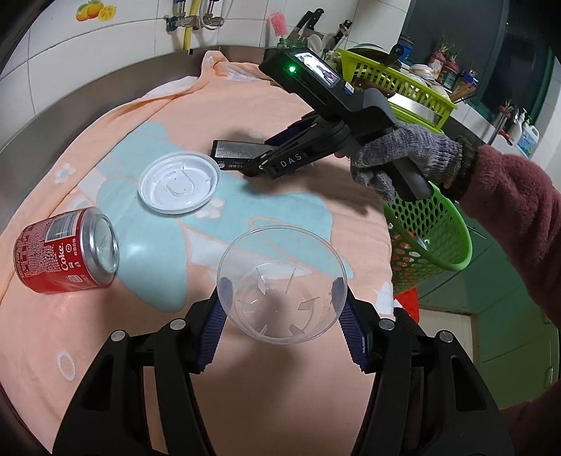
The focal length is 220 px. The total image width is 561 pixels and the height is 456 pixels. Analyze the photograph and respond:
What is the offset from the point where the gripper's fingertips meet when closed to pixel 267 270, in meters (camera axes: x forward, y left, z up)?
(0.018, 0.011, 0.004)

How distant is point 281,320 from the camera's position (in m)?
0.134

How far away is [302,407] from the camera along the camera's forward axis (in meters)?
0.117

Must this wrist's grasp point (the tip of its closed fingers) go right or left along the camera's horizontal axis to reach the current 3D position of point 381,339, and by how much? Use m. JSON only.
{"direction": "right", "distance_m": 0.037}

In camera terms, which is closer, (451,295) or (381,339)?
(381,339)

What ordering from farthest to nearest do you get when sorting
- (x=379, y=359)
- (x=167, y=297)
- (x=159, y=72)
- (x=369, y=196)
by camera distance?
1. (x=159, y=72)
2. (x=369, y=196)
3. (x=167, y=297)
4. (x=379, y=359)

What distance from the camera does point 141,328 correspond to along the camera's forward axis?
0.130 m

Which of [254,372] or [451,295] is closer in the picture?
[254,372]

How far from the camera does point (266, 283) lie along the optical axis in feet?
0.477

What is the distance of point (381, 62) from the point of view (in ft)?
1.431

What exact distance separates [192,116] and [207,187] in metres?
0.216

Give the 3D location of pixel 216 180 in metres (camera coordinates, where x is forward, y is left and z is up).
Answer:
(0.236, 0.076, 0.053)

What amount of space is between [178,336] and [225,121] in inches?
14.75

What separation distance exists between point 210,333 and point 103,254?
0.123 m

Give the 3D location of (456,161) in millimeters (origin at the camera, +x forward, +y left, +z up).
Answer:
(160, -178, 67)

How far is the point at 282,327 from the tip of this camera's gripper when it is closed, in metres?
0.031

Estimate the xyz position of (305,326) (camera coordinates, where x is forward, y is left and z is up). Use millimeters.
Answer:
(132, -15, -66)

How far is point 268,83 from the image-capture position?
54.6 centimetres

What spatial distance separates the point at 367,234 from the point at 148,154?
31.9 cm

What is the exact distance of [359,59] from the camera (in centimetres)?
44.5

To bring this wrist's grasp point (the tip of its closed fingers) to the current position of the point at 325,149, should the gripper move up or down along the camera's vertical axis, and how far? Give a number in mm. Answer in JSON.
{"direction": "up", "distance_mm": 102}

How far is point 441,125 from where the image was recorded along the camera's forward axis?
0.519 m

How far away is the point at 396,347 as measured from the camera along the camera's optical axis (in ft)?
0.189

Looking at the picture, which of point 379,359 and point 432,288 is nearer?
point 379,359

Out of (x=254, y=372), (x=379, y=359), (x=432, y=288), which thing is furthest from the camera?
(x=432, y=288)

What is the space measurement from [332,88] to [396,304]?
0.487 metres

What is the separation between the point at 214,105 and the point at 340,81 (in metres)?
0.329
